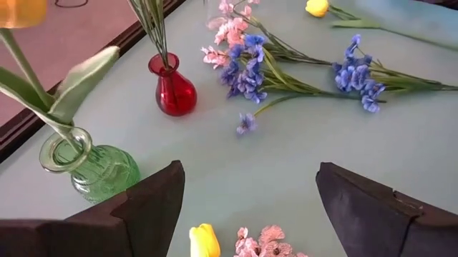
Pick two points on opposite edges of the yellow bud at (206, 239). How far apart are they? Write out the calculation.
Real span ~ 3.3 cm
Edge pixels: (190, 241), (217, 239)
Span in the image = sqrt((217 - 190)**2 + (241 - 239)**2) = 27 px
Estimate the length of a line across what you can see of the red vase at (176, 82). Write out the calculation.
Real span ~ 5.0 cm
Edge pixels: (157, 87), (188, 80)
Span in the image = sqrt((188 - 157)**2 + (87 - 80)**2) = 32 px
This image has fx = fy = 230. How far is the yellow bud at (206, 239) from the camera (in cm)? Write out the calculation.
Depth = focal length * real span / span in the image = 230 * 3.3 / 27 = 28.1 cm
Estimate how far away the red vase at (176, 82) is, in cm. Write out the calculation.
Depth = focal length * real span / span in the image = 230 * 5.0 / 32 = 35.9 cm
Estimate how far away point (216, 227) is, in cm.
31.2
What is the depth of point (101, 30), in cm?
182.7
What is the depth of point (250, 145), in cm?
36.9
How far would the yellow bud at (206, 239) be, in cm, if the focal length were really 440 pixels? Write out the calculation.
Depth = focal length * real span / span in the image = 440 * 3.3 / 27 = 53.8 cm
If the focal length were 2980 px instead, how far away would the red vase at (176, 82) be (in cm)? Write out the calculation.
Depth = focal length * real span / span in the image = 2980 * 5.0 / 32 = 465.6 cm
